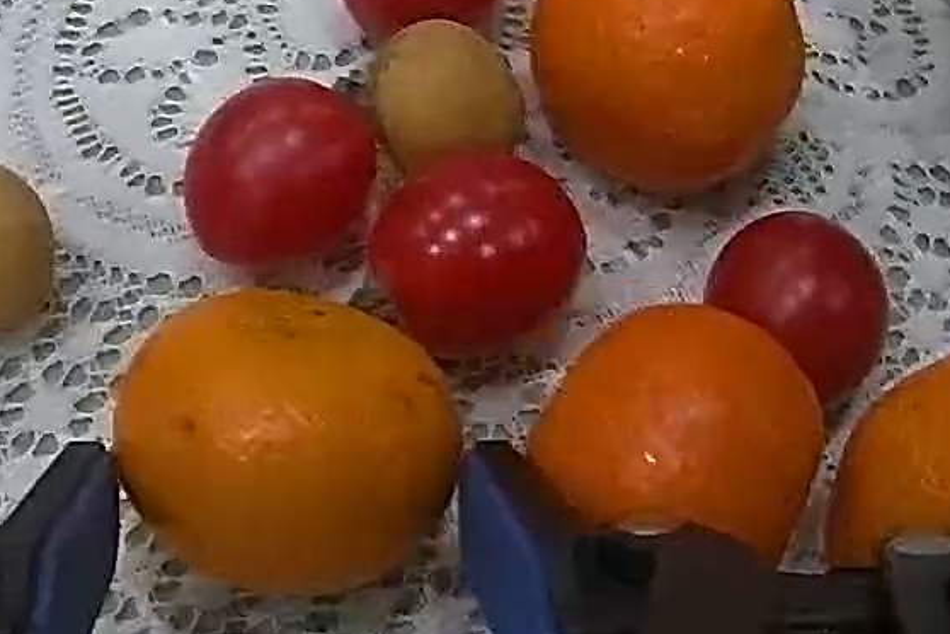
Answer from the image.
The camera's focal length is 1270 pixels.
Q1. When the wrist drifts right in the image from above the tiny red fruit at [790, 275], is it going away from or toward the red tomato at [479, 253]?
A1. away from

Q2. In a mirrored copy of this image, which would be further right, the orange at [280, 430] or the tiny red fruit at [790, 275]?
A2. the orange

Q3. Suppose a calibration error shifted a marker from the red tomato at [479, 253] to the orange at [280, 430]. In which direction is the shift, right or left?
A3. left

